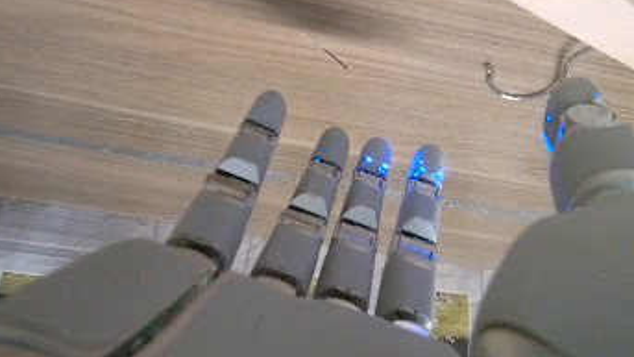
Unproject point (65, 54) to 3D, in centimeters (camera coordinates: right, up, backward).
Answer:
(-16.5, 7.5, -30.9)

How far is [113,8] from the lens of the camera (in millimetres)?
257

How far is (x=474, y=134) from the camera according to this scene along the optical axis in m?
0.307

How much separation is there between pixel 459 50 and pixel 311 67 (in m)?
0.094

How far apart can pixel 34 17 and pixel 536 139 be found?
342mm

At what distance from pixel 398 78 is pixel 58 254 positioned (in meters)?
0.611

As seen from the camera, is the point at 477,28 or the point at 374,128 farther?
the point at 374,128

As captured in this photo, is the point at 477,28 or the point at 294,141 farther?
the point at 294,141

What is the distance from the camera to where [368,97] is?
0.287 meters

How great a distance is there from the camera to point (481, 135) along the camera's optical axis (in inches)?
12.11

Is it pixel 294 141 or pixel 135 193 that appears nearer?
pixel 294 141

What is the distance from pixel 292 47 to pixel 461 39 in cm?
9.9

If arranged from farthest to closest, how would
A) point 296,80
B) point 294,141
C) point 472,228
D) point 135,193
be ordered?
point 135,193 → point 472,228 → point 294,141 → point 296,80

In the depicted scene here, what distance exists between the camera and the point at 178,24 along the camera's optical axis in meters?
0.259

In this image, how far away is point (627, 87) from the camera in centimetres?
22.8

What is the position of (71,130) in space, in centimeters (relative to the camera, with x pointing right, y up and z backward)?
(-22.2, 3.9, -42.1)

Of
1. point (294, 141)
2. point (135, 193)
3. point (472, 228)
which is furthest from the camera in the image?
point (135, 193)

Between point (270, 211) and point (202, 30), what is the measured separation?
0.327 metres

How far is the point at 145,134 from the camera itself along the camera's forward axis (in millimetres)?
403

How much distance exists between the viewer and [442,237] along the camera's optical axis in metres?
0.552

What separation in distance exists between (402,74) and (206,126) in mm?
184

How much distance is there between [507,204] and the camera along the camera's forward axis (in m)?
0.420

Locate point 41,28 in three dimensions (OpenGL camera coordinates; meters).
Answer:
(-0.166, 0.084, -0.287)
